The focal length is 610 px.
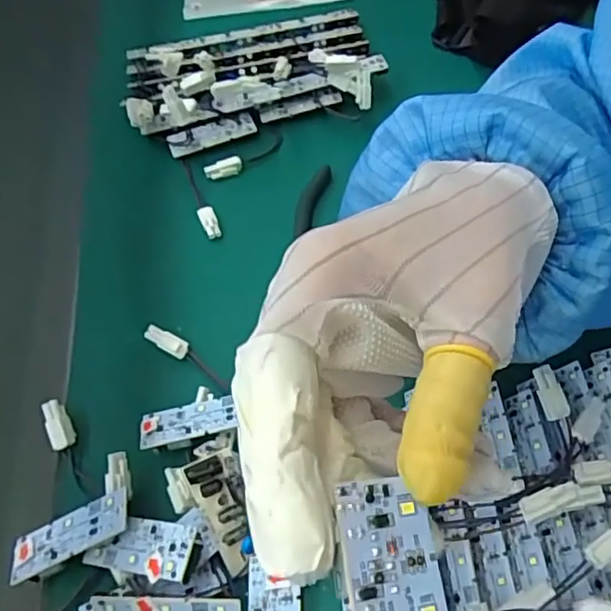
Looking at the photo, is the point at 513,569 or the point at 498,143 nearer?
the point at 498,143

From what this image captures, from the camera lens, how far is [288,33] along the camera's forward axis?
53.7 centimetres

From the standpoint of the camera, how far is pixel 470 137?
0.21 meters

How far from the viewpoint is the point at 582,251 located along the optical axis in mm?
207

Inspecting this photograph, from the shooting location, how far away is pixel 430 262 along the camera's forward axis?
16.4 cm

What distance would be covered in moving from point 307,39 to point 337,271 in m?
0.43

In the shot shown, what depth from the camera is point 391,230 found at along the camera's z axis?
0.559 feet

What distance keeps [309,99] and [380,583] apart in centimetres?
42.0

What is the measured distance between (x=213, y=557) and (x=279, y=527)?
19.4 cm

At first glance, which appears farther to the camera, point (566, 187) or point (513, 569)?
point (513, 569)

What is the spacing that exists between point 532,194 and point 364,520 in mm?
116

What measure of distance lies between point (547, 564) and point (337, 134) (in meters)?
0.34

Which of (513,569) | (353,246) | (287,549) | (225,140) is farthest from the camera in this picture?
(225,140)

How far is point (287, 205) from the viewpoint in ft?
1.59

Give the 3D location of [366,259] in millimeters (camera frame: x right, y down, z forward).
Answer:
(17, -12, 165)

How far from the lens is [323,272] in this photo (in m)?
0.16

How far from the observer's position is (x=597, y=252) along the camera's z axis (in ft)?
0.66

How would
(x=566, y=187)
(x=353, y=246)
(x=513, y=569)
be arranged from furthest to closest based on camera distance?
(x=513, y=569)
(x=566, y=187)
(x=353, y=246)

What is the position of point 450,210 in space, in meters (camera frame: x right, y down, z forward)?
(0.043, -0.028, 0.178)

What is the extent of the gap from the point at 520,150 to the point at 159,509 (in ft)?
0.83

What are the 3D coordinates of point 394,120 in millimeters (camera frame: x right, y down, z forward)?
(35, -71, 237)

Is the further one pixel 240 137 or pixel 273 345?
pixel 240 137

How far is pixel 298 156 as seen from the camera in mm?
479
